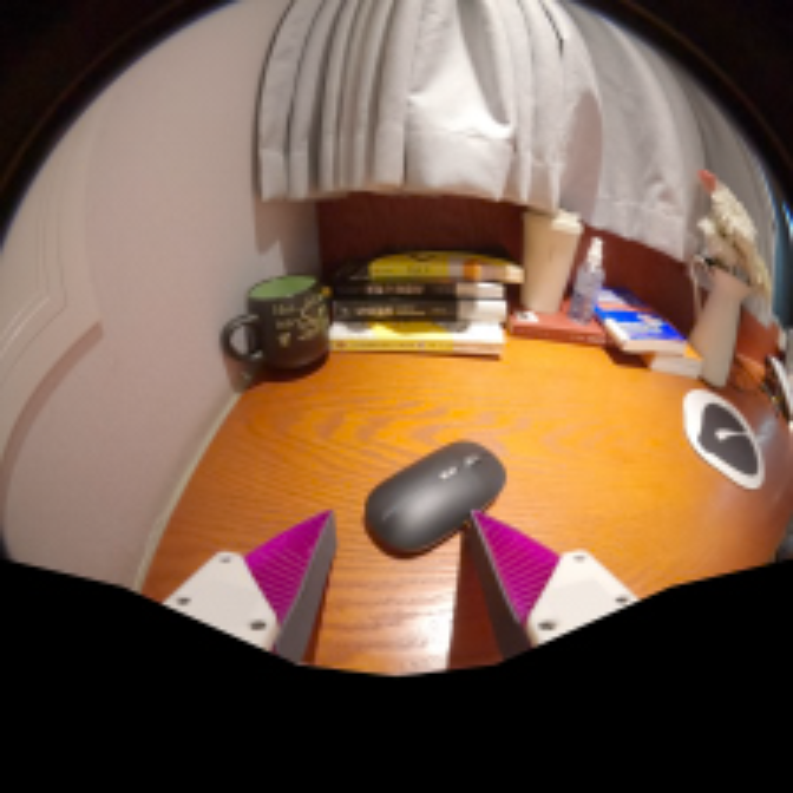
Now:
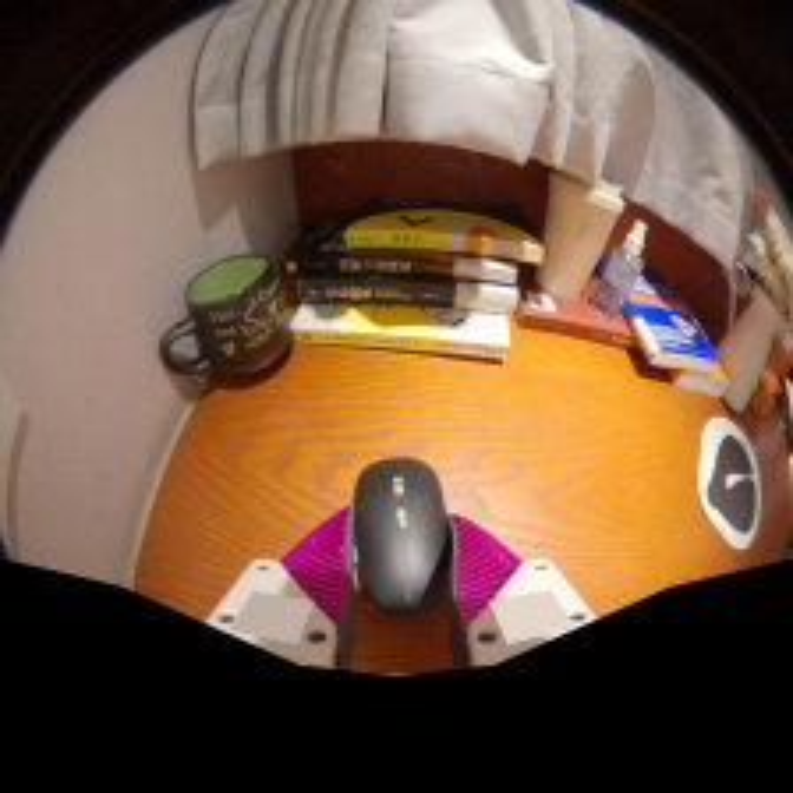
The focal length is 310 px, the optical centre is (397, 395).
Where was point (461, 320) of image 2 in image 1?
[465, 327]
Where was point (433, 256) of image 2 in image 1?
[439, 281]
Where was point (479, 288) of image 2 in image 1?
[476, 303]
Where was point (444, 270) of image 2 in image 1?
[448, 291]
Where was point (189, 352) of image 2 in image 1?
[240, 348]
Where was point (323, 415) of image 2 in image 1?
[361, 395]
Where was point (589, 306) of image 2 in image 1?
[566, 316]
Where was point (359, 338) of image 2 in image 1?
[384, 343]
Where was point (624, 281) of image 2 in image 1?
[591, 288]
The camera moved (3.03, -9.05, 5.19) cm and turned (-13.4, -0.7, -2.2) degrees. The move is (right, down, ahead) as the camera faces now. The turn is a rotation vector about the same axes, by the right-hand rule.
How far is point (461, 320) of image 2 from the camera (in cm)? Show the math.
Match in image 1: (465, 327)
Lens distortion: small
Corrected for the turn = (465, 327) rotated by (13.4, 0.7, 2.2) degrees = (479, 248)
Shift in y = 248 - 320 = -72 px
Pixels from centre = 248 - 395 = -147 px
Depth = (focal length * move down - pixels from centre * move ahead) / shift = (310 * (-9.05) - (-147) * 5.19) / (-72) = (-2805.5 - (-762.93)) / (-72) = -2042.57 / (-72) = 28.4 cm
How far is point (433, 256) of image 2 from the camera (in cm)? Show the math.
Match in image 1: (439, 281)
Lens distortion: too large to triangulate
Depth: about 27.5 cm
